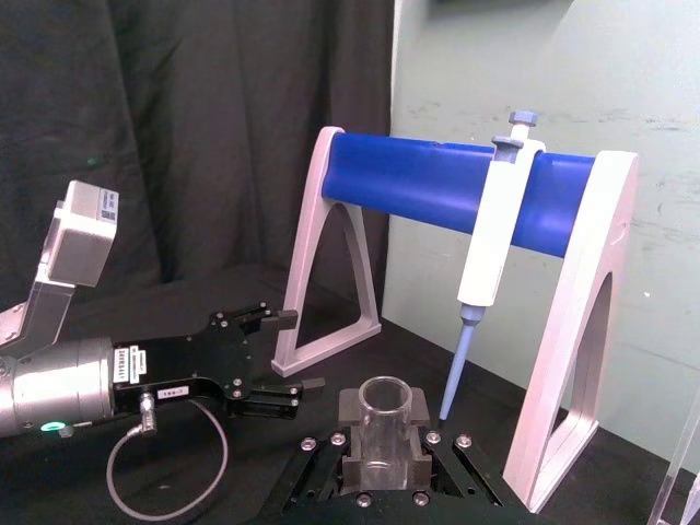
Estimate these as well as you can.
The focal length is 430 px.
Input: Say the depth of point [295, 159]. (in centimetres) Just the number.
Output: 82.5
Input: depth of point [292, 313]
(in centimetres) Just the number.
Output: 39.7
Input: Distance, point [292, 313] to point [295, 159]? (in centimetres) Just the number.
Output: 49.5
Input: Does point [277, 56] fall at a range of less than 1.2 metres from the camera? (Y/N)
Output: Y.
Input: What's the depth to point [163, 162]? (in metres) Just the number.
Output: 0.700
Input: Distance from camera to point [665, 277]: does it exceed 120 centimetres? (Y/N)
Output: N.
